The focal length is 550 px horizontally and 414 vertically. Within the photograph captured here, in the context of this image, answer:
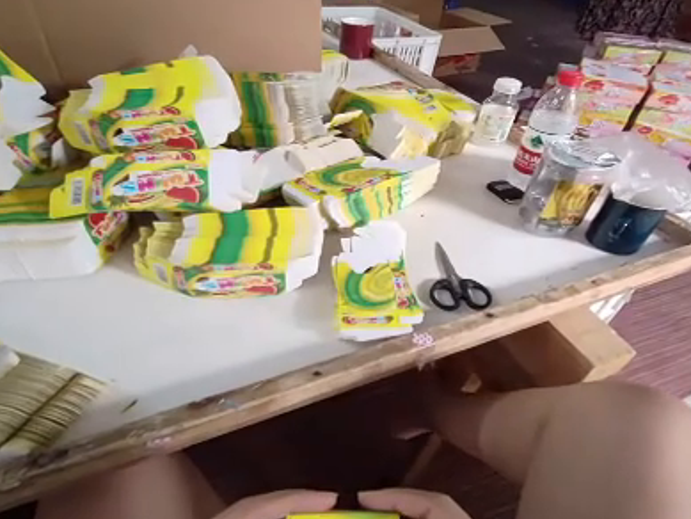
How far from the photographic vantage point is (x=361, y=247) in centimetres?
61.9

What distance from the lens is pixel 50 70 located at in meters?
0.695

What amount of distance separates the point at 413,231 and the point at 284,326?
0.767 ft

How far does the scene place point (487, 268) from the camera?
0.639 m

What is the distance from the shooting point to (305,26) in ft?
2.386

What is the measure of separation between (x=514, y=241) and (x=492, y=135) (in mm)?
309

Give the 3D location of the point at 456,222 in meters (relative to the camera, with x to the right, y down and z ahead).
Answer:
(0.145, -0.064, 0.699)

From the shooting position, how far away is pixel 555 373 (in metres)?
0.616

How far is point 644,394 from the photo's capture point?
386mm

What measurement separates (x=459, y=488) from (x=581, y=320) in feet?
1.781

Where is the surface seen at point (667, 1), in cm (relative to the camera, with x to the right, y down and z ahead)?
(151.8, -161.1, 229.3)

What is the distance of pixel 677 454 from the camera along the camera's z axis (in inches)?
13.76

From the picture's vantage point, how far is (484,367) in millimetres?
734

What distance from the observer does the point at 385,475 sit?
1051 millimetres

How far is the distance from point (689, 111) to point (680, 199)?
1417mm

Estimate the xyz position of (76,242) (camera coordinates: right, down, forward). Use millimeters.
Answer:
(-252, -24, 553)
